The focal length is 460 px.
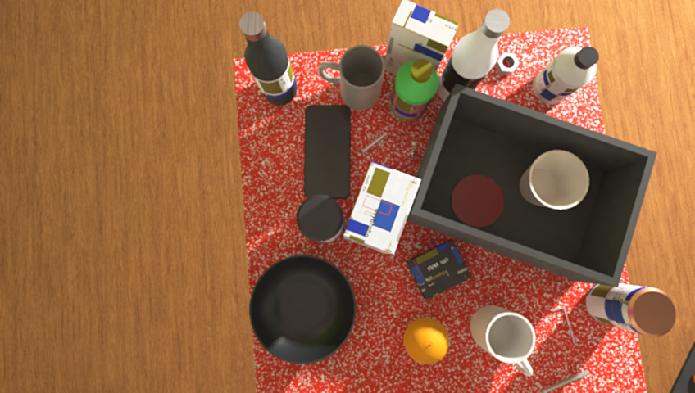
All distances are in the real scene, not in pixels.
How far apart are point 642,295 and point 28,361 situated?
1.863m

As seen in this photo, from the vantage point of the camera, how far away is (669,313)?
0.630 meters

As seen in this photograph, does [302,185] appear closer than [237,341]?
Yes

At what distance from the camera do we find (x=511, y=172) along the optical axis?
0.773 meters

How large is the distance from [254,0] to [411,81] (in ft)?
4.357

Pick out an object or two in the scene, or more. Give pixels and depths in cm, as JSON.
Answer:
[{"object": "box", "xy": [417, 37], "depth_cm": 64.0}, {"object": "can", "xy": [320, 219], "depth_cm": 64.6}]

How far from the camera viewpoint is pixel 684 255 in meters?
1.653

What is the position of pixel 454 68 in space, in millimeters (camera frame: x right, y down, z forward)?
(156, -187, 677)

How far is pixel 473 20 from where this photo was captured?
5.761ft

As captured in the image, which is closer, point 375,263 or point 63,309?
point 375,263

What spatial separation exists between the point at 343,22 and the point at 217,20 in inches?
18.86

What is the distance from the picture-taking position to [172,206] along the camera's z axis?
167.9cm

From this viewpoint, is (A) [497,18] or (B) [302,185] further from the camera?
(B) [302,185]

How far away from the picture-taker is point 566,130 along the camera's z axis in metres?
0.668

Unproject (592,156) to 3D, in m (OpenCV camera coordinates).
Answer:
(0.385, -0.063, 0.730)

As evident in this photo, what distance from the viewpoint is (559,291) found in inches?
29.66

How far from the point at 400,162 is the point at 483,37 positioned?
25.5 cm

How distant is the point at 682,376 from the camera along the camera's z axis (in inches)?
62.73
